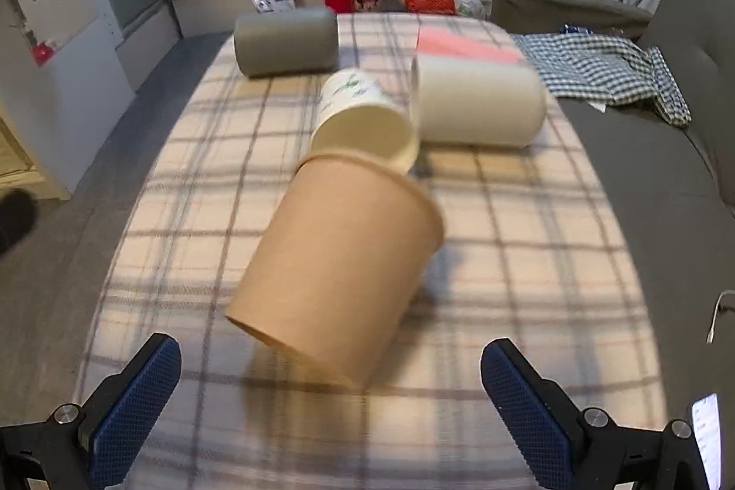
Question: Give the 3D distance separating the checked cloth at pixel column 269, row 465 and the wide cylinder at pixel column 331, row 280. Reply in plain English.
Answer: The wide cylinder at pixel column 331, row 280 lies at a distance from the checked cloth at pixel column 269, row 465 of about 11.0 centimetres.

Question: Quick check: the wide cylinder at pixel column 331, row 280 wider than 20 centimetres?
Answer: no

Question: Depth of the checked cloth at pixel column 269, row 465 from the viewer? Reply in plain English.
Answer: Seen from the camera, the checked cloth at pixel column 269, row 465 lies at a depth of 15.9 centimetres.

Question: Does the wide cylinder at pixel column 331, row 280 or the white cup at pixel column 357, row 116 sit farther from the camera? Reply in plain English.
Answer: Of the two, the wide cylinder at pixel column 331, row 280 and the white cup at pixel column 357, row 116, the farther is the white cup.

